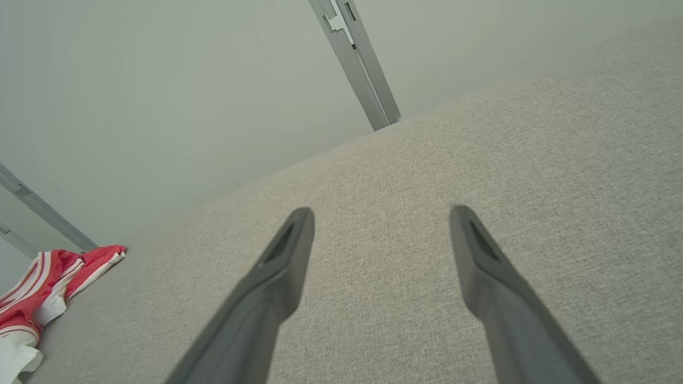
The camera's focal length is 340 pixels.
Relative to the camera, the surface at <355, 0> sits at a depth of 23.7 in.
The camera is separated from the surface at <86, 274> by 21.0 in.
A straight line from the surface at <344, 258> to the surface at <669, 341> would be 8.2 in long.
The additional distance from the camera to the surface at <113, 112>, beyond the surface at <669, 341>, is 24.5 in.
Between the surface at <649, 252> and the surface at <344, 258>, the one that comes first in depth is the surface at <649, 252>.
